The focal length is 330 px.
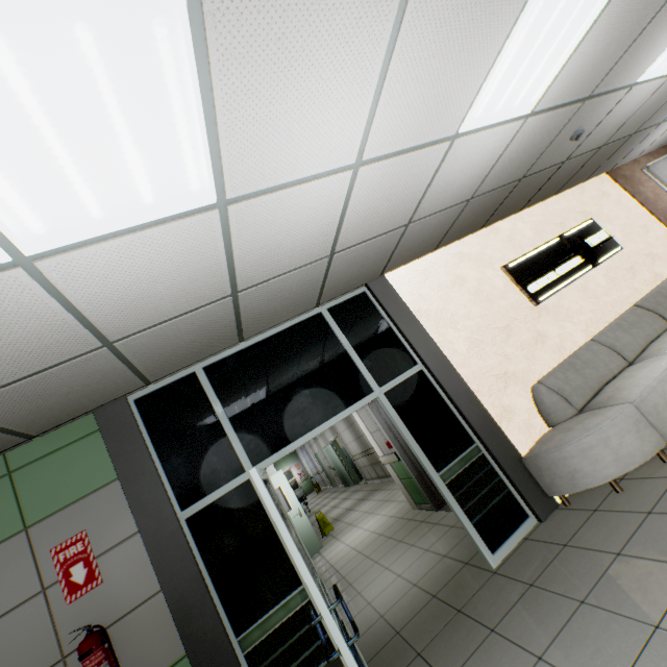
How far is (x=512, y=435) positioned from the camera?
3.87 metres

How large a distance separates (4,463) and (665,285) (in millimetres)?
8671

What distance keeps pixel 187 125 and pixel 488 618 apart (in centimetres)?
398

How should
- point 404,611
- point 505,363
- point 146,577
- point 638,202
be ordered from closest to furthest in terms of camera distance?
point 146,577 < point 404,611 < point 505,363 < point 638,202

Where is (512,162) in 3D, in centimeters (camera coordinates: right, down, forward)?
(201, -193, 376)

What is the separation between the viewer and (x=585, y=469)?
3.23 m

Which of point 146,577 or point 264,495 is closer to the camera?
point 264,495

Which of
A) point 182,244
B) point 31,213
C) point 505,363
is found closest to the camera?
point 31,213

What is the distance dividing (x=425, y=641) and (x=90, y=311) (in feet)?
12.4

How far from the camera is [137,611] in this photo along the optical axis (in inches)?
104

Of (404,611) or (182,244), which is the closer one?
(182,244)

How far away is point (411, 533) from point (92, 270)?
5.72 metres

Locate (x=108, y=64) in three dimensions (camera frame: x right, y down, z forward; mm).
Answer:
(-790, -948, 1174)

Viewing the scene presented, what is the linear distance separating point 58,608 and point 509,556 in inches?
155

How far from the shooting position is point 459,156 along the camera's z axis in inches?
119

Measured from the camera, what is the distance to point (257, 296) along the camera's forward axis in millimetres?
3104

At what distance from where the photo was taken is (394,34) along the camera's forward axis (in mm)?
1697

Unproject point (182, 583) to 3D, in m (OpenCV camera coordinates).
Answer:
(-1.25, 2.07, 2.76)

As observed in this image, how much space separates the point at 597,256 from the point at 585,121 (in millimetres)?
2383

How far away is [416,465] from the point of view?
5.86m

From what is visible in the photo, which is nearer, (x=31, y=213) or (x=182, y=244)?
(x=31, y=213)

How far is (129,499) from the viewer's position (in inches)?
116

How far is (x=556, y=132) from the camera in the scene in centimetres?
376
